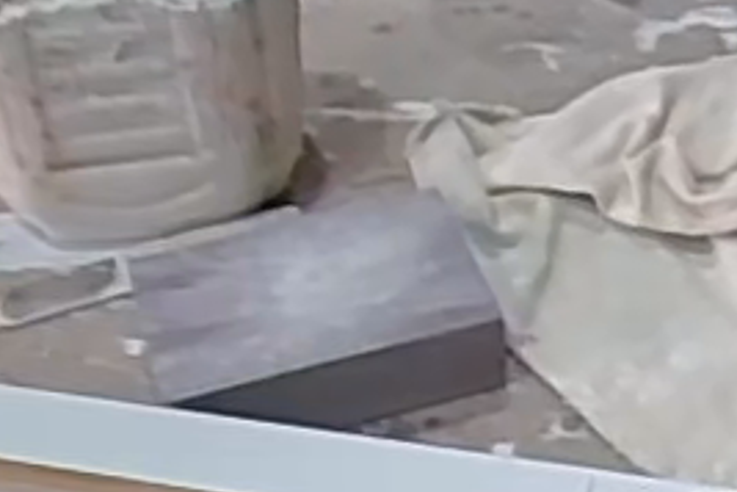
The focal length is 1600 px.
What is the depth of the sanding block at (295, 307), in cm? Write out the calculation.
Edge pixels: (147, 373), (482, 275)
Real size ~ 10.2 cm
Apparent size = sqrt((482 - 147)**2 + (373 - 275)**2) = 349 px
Depth = focal length * real size / apparent size = 1600 * 10.2 / 349 = 46.8 cm
